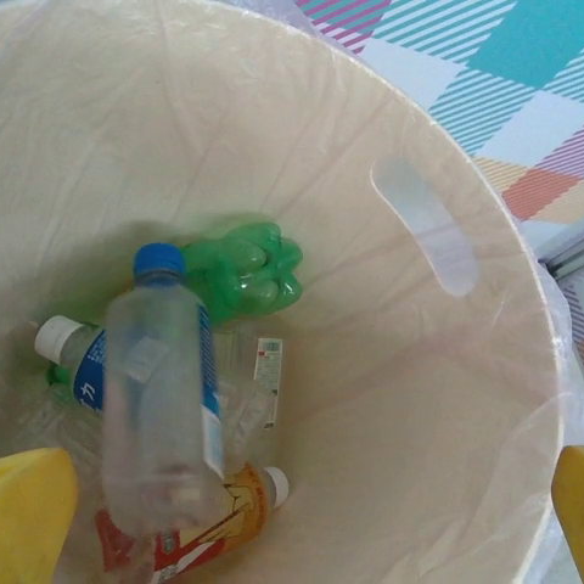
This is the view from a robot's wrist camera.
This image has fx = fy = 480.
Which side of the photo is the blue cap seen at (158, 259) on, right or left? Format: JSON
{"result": "left"}

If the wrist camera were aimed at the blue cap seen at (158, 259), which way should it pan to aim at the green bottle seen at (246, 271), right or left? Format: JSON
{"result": "right"}

